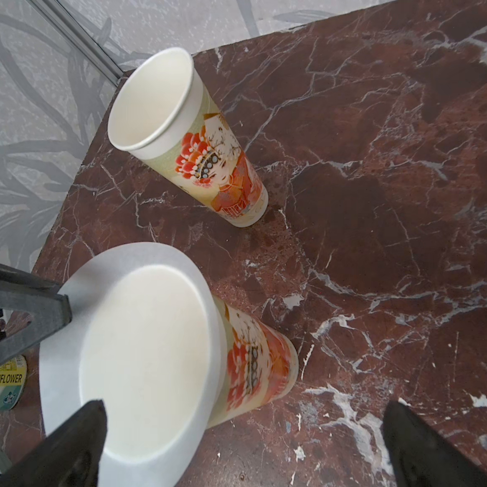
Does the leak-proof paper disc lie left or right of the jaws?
left
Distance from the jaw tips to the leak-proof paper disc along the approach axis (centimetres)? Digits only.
4.0
